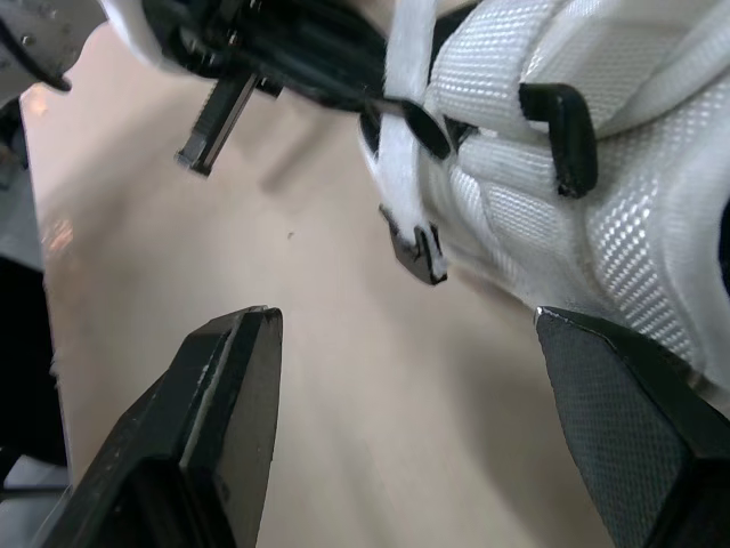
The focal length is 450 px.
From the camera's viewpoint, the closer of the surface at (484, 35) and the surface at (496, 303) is the surface at (484, 35).
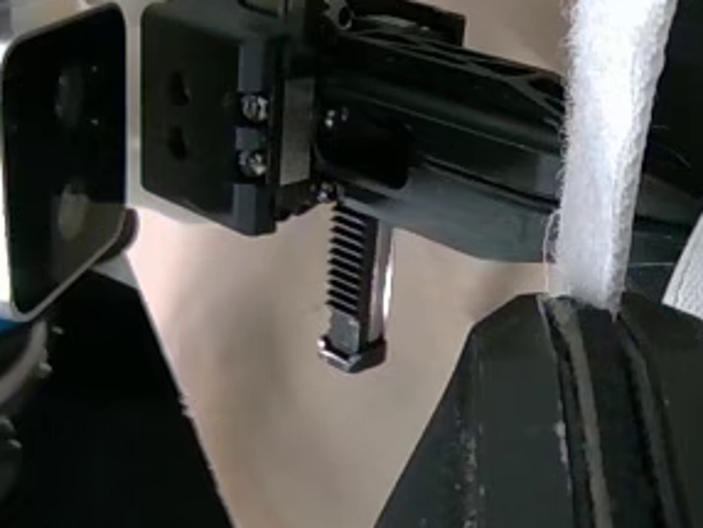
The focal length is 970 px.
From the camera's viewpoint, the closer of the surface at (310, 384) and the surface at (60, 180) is the surface at (60, 180).
